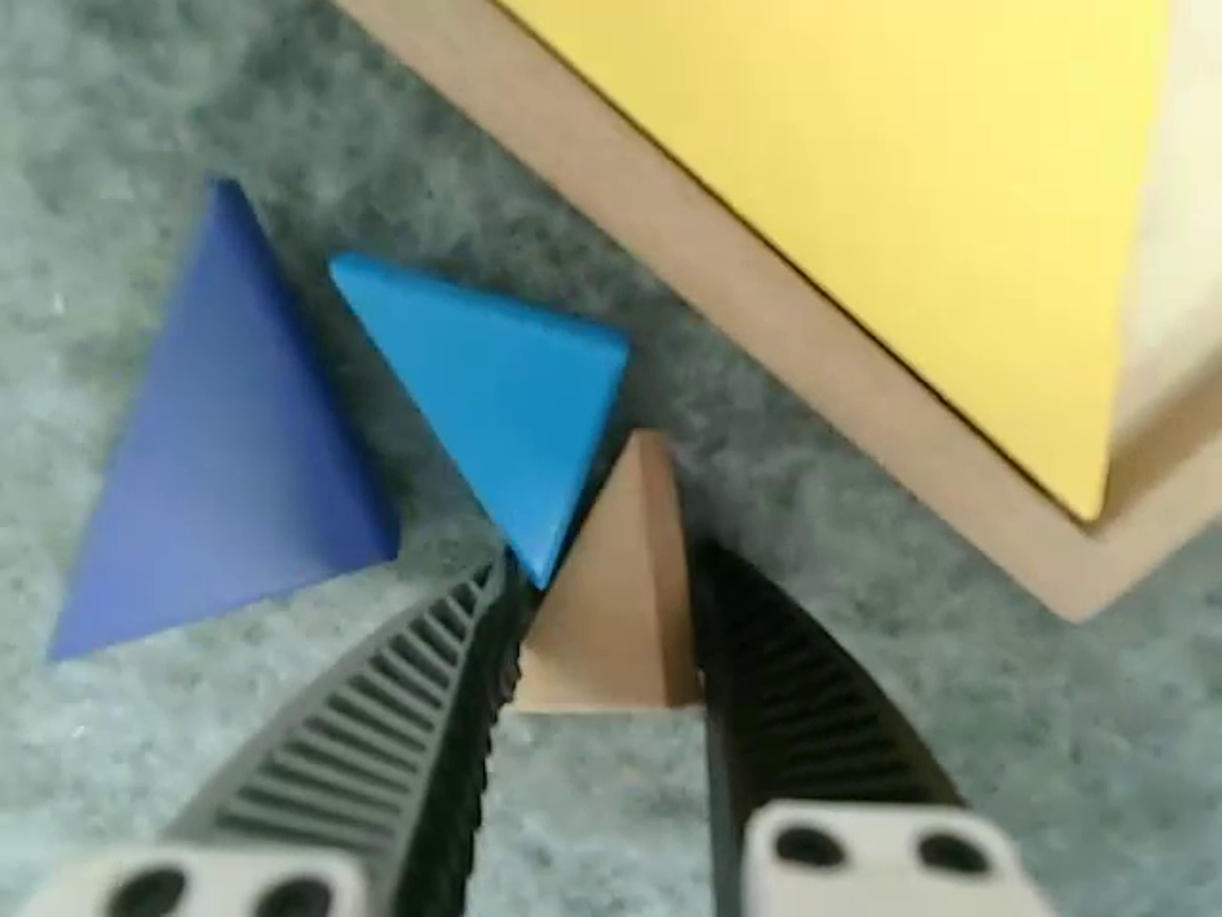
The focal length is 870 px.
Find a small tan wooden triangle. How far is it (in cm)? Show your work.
Position in the image: (611, 619)
Opposite edges: (607, 478), (607, 711)
Apparent size = 711 - 478 = 233 px
Real size ≈ 2.9 cm
Depth = focal length · real size / apparent size = 870 · 2.9 / 233 = 10.8 cm
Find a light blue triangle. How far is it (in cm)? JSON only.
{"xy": [501, 392], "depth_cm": 9.4}
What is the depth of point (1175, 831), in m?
0.14
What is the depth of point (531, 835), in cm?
13.3
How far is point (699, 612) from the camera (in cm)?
10.6
